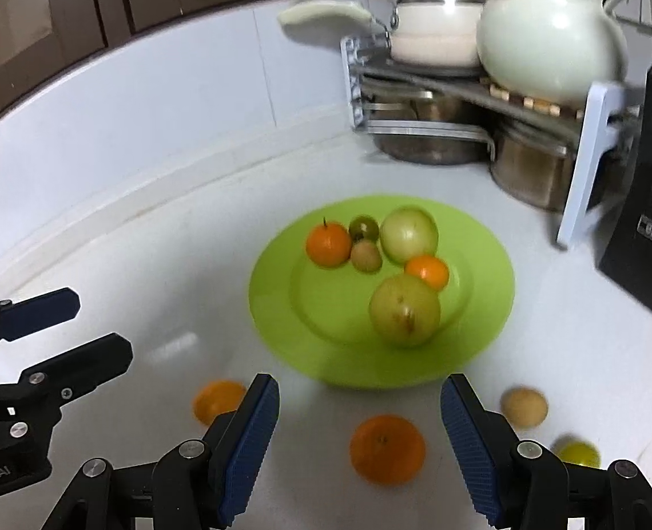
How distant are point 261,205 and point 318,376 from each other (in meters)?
0.271

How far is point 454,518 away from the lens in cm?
15.1

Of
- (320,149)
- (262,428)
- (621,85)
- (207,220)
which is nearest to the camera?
(262,428)

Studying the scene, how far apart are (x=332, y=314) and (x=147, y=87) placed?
0.406 meters

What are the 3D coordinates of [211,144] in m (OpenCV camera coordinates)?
(-0.176, -0.183, 0.496)

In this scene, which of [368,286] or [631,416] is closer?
[631,416]

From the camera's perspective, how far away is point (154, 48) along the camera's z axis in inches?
14.79

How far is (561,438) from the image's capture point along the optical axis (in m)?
0.168

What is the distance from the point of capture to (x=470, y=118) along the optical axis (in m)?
0.386

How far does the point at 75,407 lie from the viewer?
24.5 cm

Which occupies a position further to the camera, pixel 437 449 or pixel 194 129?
pixel 194 129

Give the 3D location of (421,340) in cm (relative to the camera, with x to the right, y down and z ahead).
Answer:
(6.2, 4.9, 22.1)

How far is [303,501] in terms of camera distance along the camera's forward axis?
0.175 meters

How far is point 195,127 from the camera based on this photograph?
0.470 meters

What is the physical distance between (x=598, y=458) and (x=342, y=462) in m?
0.156

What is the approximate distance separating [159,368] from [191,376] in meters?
0.036

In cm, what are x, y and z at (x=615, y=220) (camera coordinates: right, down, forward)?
(33.9, -6.0, 31.3)

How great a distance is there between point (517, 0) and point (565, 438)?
0.341m

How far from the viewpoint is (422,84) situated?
0.362m

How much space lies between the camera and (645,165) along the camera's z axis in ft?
0.615

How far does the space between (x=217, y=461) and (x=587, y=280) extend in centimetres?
32.6

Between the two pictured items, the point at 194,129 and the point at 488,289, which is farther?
the point at 194,129

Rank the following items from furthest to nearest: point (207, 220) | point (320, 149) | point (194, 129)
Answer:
point (320, 149) → point (194, 129) → point (207, 220)
